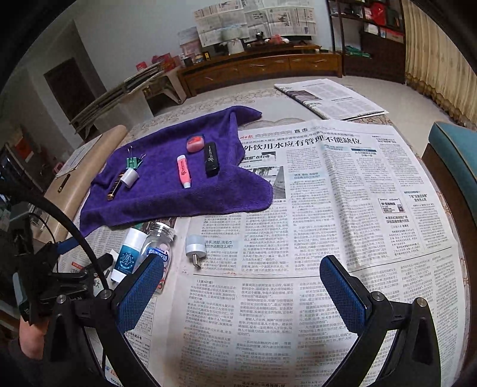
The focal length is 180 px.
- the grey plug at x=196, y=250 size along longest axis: 3.6 cm.
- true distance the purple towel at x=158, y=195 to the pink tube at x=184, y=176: 5.8 cm.
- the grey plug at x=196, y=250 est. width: 2.3 cm.
